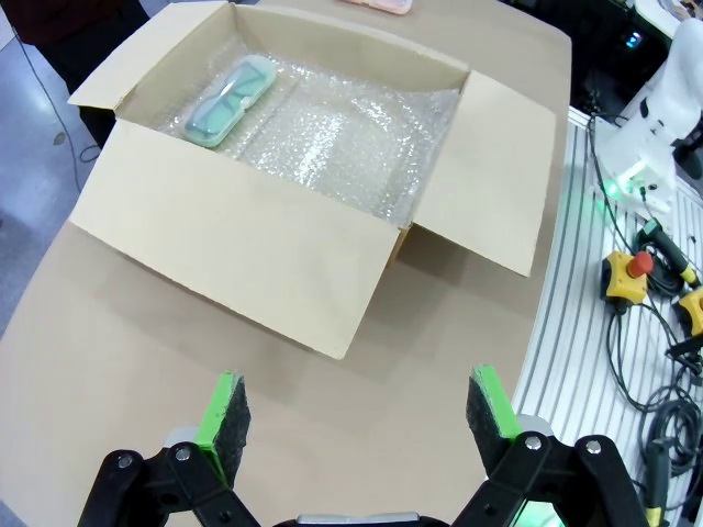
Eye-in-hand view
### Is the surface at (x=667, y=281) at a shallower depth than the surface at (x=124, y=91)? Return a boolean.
False

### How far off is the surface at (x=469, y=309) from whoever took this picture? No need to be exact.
About 17 in.

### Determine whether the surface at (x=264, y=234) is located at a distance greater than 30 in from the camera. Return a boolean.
False

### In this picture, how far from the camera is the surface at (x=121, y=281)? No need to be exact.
About 16 in.

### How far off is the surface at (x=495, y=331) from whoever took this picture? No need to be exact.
About 17 in.

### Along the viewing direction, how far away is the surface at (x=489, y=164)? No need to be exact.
About 15 in.

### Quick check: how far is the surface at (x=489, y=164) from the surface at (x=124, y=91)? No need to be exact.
About 17 in.

